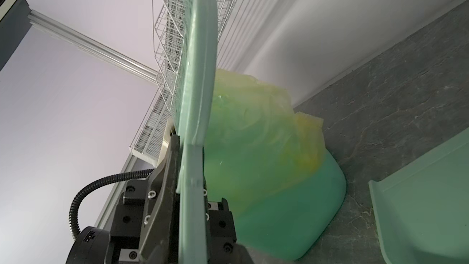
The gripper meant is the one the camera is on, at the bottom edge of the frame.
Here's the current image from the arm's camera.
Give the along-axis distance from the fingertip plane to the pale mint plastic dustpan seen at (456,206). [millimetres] 97
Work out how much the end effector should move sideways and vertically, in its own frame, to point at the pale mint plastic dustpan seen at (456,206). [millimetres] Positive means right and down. (+234, +75)
